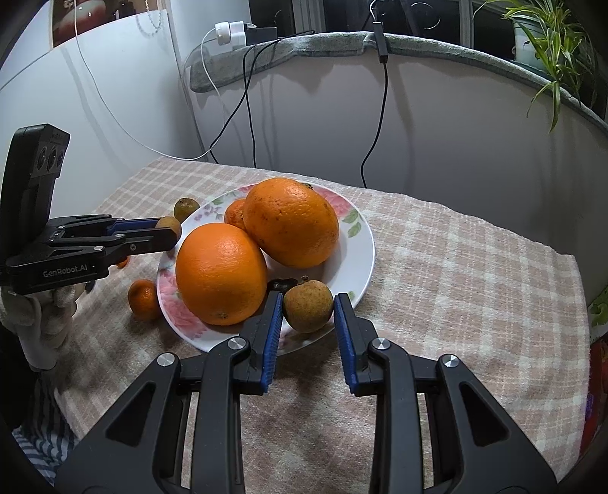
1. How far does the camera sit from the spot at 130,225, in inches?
6.3 in.
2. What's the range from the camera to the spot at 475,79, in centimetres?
20.2 cm.
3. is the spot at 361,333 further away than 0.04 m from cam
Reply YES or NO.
YES.
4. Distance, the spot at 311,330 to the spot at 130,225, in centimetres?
17.1 cm.
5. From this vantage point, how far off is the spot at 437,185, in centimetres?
35.6 cm.
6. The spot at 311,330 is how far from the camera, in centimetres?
11.6 cm.
